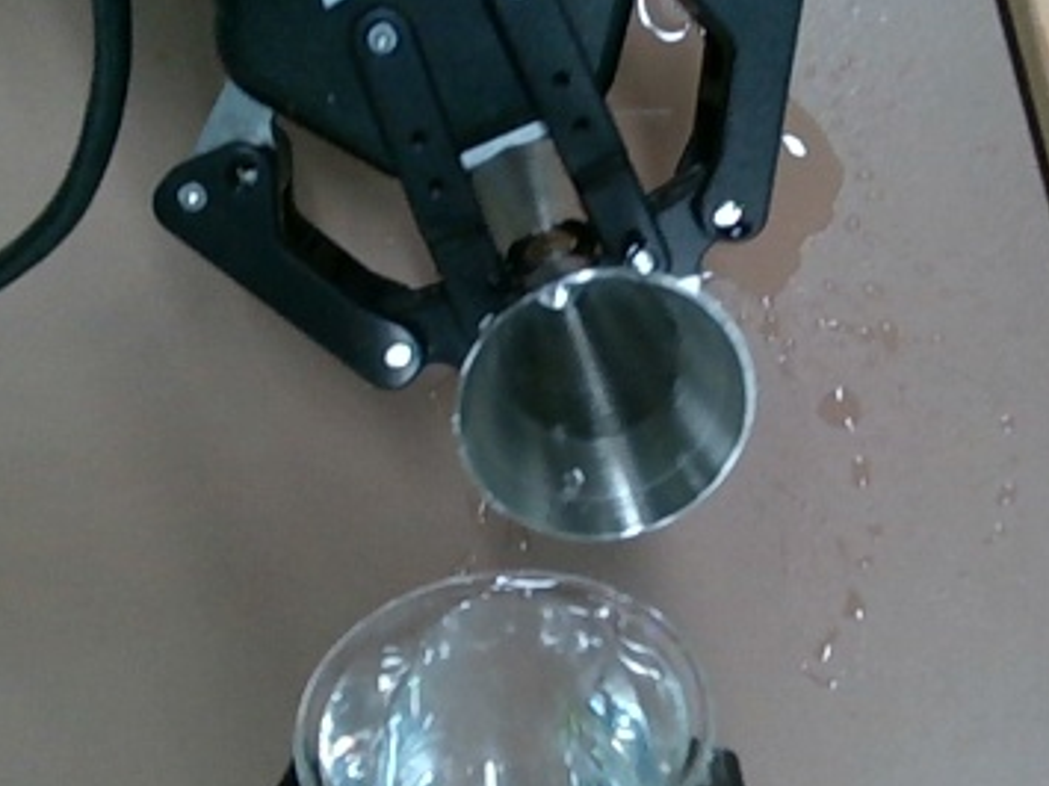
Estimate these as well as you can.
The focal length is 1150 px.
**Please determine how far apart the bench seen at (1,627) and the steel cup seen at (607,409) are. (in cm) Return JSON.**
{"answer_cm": 23.3}

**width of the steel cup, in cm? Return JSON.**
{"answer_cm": 4.5}

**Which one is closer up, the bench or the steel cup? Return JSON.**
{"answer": "steel cup"}

